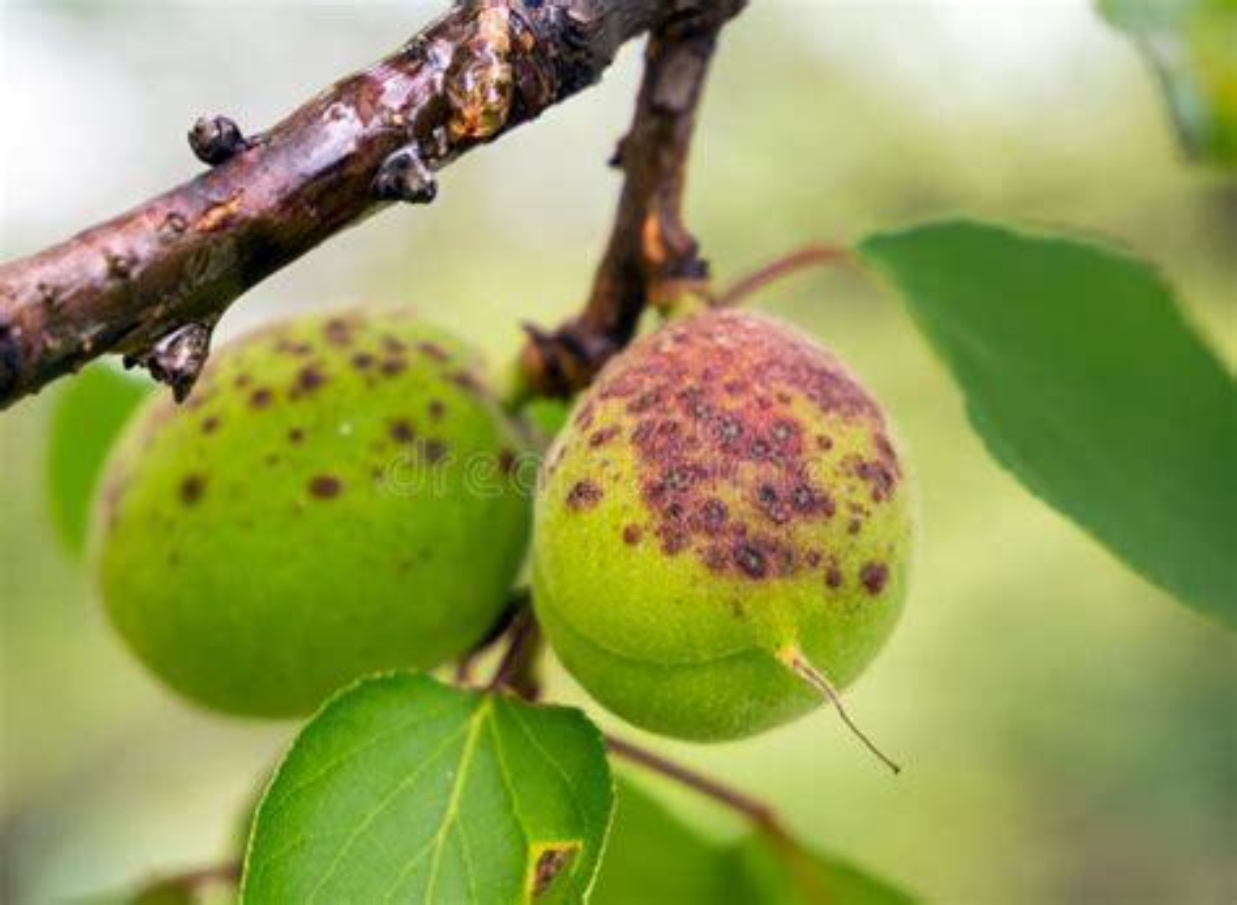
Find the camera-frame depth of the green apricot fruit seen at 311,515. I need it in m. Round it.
0.20
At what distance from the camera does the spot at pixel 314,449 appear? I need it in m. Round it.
0.20
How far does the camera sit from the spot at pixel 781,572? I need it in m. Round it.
0.17
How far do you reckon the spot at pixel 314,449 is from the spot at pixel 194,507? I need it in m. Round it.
0.01
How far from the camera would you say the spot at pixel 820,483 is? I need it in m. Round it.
0.17
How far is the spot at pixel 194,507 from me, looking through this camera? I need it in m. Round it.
0.20
